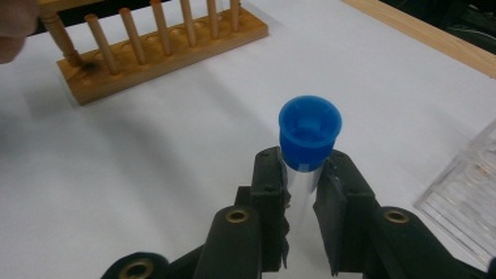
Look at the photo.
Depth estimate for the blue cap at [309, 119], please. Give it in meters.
about 0.070m
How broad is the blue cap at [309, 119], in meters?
about 0.013m
